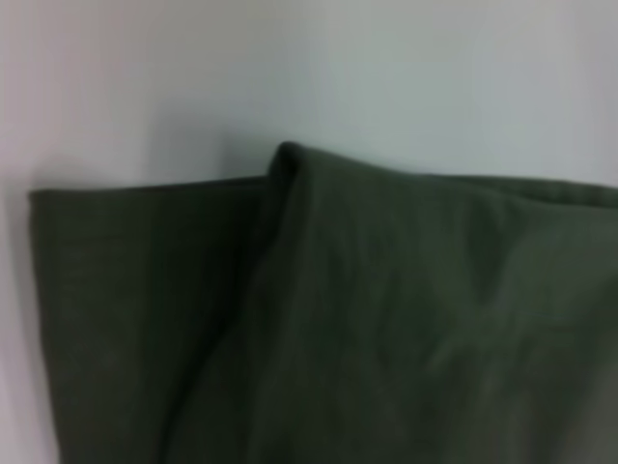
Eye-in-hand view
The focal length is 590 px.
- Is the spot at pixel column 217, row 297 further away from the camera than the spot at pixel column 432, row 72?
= Nope.
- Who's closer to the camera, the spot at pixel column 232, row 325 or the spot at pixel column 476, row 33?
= spot at pixel column 232, row 325
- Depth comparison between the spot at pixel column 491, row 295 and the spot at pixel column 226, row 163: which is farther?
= spot at pixel column 491, row 295
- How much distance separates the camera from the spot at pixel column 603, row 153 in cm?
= 46.9
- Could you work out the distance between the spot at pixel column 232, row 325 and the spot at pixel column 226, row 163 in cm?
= 5.8
